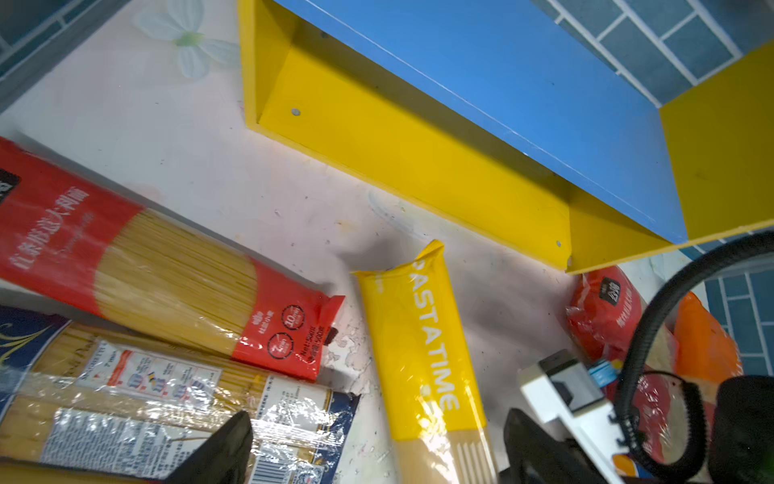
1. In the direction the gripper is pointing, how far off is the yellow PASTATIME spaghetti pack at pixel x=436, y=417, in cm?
8.5 centimeters.
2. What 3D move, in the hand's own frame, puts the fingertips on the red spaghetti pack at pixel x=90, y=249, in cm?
Left 20.8 centimeters, up 0.9 centimeters, forward 12.4 centimeters.
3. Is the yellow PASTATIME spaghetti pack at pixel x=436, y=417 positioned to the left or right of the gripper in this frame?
Right.
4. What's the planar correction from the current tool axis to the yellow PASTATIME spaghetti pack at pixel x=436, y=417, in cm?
Right 5.2 centimeters, down 11.8 centimeters.
